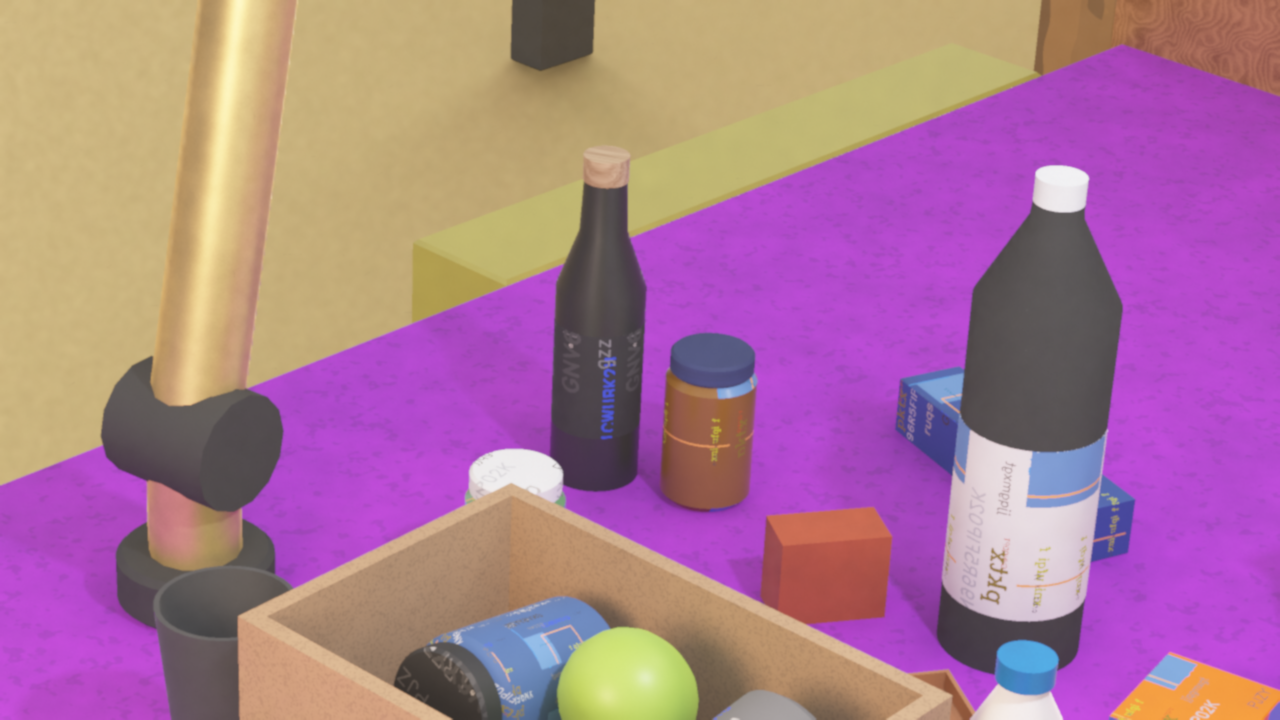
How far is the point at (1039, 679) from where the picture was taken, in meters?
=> 1.4 m
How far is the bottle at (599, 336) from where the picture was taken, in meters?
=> 1.9 m
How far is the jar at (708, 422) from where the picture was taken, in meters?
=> 1.9 m
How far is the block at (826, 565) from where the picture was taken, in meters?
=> 1.8 m
